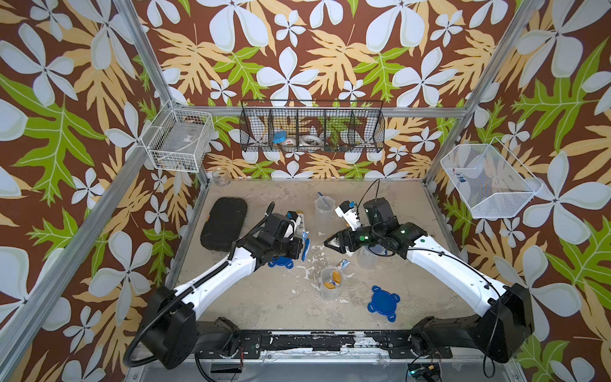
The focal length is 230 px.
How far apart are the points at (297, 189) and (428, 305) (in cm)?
74.8
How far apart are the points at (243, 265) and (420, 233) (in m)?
0.430
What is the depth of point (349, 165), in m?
1.206
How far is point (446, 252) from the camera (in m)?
0.510
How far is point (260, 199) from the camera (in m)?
1.162
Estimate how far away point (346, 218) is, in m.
0.705
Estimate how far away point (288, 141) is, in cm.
97.8
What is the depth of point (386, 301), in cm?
84.7
